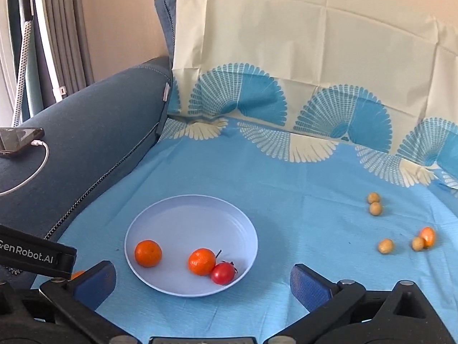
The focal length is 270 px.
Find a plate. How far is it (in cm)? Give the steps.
Position in the image: (183, 223)
Opposite edges: (124, 246), (257, 246)
Apparent size = 257 − 124 = 133 px
Real size ≈ 19.4 cm
Distance = focal length × real size / apparent size = 270 × 19.4 / 133 = 39.4 cm
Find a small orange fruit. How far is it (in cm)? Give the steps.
Position in the image: (147, 251)
Opposite edges: (148, 239), (148, 267)
Apparent size = 267 − 239 = 28 px
Real size ≈ 3.8 cm
Distance = focal length × real size / apparent size = 270 × 3.8 / 28 = 36.6 cm
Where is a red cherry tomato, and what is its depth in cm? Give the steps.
Position in the image: (223, 274)
Opposite edges: (214, 282), (233, 264)
Apparent size = √((233 − 214)² + (282 − 264)²) = 26 px
Real size ≈ 3.5 cm
Distance = focal length × real size / apparent size = 270 × 3.5 / 26 = 36.3 cm
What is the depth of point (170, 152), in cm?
59.2
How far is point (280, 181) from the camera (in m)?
0.532
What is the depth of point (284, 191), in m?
0.509
